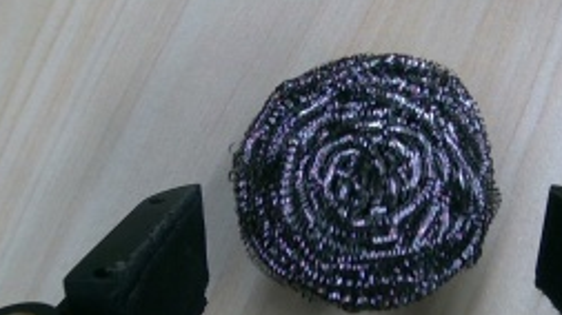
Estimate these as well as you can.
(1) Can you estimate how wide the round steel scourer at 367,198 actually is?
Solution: 5.4 cm
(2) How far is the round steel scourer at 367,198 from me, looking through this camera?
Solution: 9.7 cm
